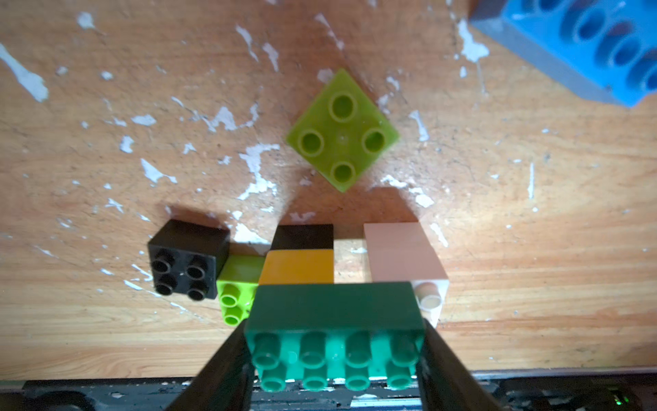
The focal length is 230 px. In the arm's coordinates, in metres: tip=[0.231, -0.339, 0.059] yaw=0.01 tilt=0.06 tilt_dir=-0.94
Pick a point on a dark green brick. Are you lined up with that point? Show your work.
Dark green brick: pixel (334, 306)
Spot straight below the gripper: (332, 329)
Gap right in the image ≈ 0.001 m
Gap up in the image ≈ 0.018 m
Image right, in the arm's axes = (cos(yaw), sin(yaw)) = (cos(0.01), sin(0.01)) = (1.000, 0.010)
Image up, in the arm's axes = (-sin(yaw), cos(yaw)) = (-0.010, 1.000)
Move = gap right · image right + gap up · image up = 0.001 · (1.000, 0.010) + 0.018 · (-0.010, 1.000) = (0.001, 0.018) m
Goal = tip + move = (0.231, -0.339) + (0.001, 0.018) = (0.232, -0.321) m
Distance to move = √(0.001² + 0.018²) = 0.018 m
Lined up (within 0.02 m)? 0.018 < 0.02, so yes
